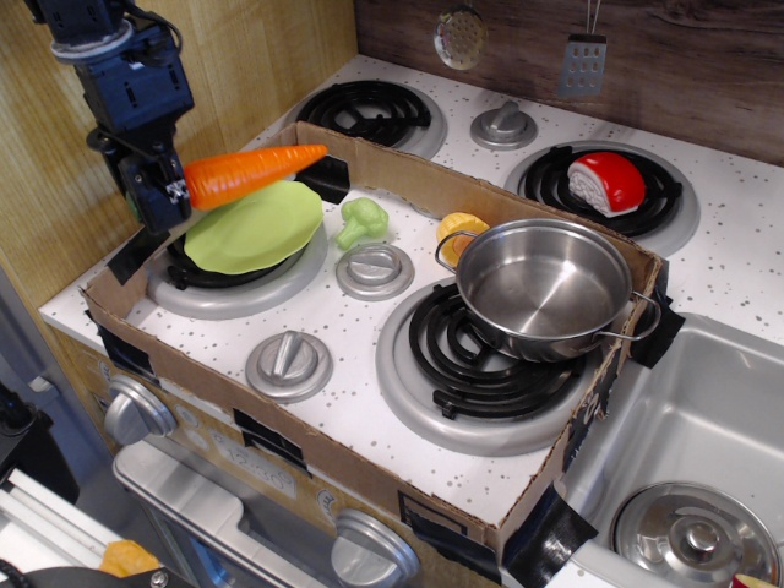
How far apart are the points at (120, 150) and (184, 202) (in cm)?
4.5
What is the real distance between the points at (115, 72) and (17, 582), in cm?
23.4
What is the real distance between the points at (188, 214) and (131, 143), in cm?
6.1
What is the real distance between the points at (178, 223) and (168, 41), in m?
0.10
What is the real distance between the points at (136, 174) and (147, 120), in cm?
2.9
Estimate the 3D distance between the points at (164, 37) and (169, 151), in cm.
5.9
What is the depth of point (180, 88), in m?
0.39
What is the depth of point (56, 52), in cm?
35.6
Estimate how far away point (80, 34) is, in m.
0.35
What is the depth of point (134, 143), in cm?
37.4
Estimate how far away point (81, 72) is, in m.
0.37
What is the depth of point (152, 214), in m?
0.41
